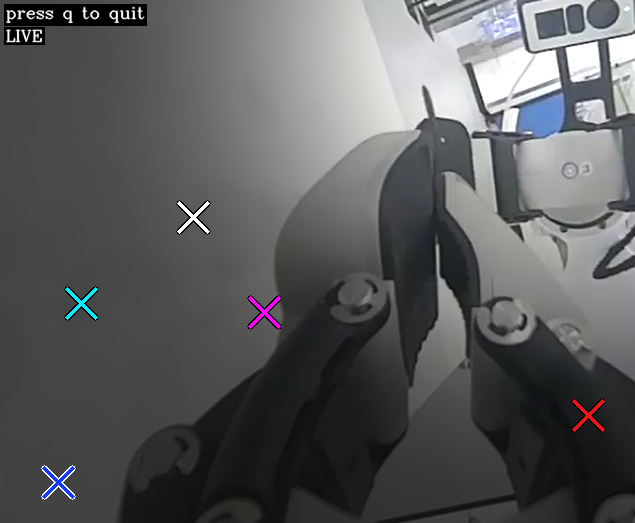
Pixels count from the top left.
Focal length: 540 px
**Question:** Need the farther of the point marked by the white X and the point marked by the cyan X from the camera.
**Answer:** The point marked by the white X is further away.

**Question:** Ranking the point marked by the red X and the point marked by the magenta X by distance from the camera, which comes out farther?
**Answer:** The point marked by the magenta X, I'd say.

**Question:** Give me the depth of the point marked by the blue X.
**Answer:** Close to 23.0cm.

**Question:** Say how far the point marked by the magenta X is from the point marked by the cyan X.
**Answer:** approx 12.1cm

